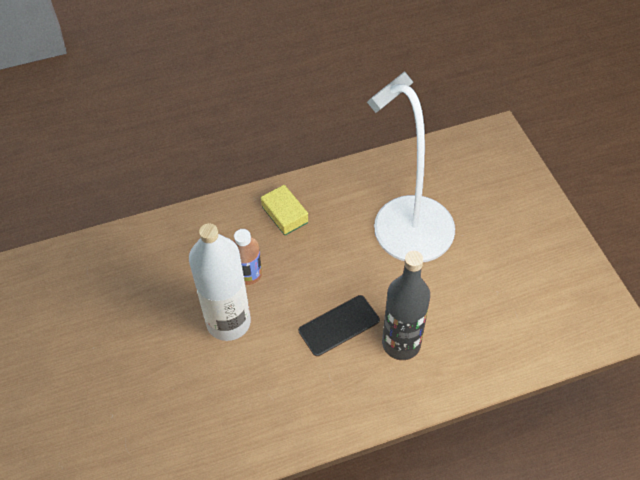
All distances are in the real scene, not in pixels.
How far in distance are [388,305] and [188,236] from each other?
1.680 feet

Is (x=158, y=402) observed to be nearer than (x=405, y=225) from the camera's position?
Yes

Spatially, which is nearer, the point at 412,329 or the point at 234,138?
the point at 412,329

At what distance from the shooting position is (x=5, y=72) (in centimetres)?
298.6

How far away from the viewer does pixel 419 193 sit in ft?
5.31

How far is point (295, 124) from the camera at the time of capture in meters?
2.82

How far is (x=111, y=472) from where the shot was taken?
57.05 inches

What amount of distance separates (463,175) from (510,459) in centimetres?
81.2

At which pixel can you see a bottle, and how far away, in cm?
(248, 256), 158.5 cm

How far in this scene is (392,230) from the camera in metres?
1.71

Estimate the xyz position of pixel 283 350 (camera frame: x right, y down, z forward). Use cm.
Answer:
(-7.1, 21.4, 157.9)

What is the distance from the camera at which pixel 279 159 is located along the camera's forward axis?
2.73 metres

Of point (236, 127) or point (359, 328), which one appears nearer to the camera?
point (359, 328)

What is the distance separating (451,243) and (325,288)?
0.929 feet

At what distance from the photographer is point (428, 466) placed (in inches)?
84.17

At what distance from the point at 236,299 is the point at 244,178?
1246mm

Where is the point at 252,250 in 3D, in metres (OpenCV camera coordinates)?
(-0.131, 0.020, 1.586)

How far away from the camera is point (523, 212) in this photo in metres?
1.76
